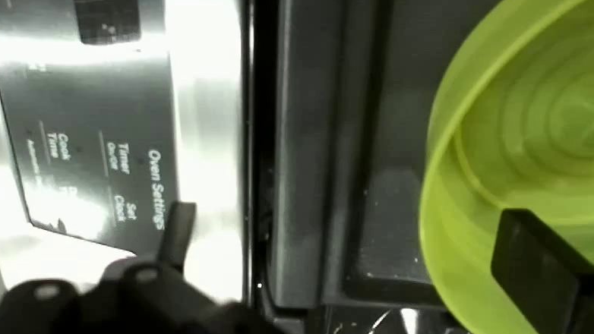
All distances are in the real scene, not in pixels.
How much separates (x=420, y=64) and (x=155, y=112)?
0.336 ft

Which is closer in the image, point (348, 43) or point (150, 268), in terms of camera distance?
point (150, 268)

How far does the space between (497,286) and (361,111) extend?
0.070 meters

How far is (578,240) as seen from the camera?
0.194 m

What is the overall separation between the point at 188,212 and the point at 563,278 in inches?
3.60

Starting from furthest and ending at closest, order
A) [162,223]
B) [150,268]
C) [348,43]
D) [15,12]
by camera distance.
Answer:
[162,223] → [15,12] → [348,43] → [150,268]

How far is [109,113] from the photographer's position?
8.59 inches

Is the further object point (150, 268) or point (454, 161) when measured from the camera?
point (454, 161)

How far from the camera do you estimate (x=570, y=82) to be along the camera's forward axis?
0.583ft

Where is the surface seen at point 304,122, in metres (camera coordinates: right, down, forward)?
(0.002, -0.014, 0.180)

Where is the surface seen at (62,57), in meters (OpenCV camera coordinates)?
(-0.090, -0.042, 0.208)

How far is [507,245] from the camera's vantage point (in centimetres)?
16.1

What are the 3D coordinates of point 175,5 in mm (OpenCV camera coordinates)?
(-42, -56, 192)

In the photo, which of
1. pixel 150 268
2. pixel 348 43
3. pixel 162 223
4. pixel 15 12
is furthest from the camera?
pixel 162 223

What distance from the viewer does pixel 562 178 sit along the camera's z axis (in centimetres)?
19.4

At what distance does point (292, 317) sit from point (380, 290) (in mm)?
36

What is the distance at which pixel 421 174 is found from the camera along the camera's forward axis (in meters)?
0.197

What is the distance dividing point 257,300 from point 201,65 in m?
0.114

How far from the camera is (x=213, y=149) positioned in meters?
0.219

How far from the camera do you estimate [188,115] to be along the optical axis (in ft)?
0.701

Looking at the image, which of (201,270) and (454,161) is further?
(201,270)

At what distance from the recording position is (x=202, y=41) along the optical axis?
197 mm

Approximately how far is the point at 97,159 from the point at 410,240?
0.132m
